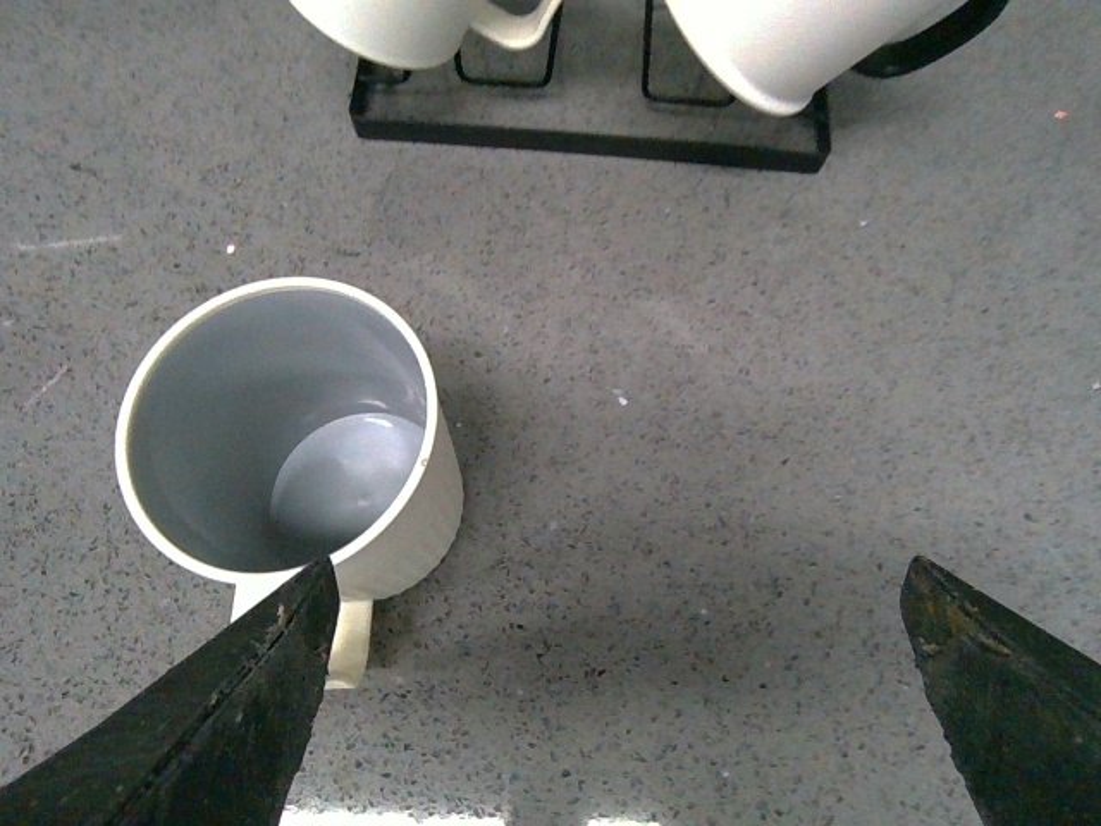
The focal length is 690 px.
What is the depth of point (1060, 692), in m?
0.072
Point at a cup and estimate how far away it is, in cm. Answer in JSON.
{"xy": [284, 439], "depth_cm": 25.8}
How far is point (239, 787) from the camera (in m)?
0.074
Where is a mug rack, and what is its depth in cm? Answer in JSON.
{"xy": [590, 93], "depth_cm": 33.4}
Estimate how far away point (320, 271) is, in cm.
29.9
